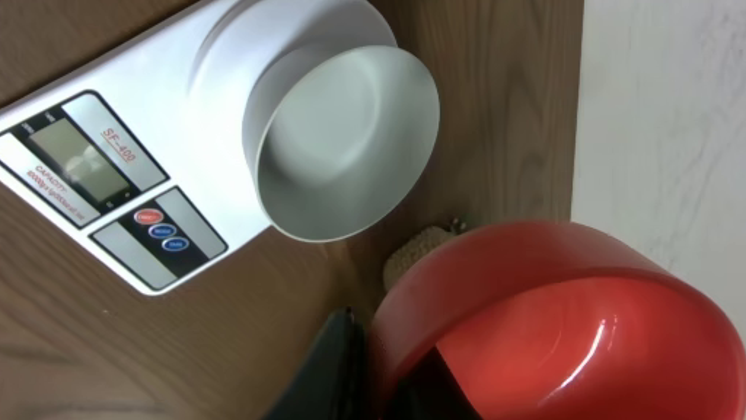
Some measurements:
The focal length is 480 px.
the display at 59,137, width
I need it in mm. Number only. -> 21
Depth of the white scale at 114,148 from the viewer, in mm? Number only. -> 244
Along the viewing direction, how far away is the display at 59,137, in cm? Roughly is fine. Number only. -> 23
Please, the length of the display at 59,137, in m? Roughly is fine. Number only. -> 0.05
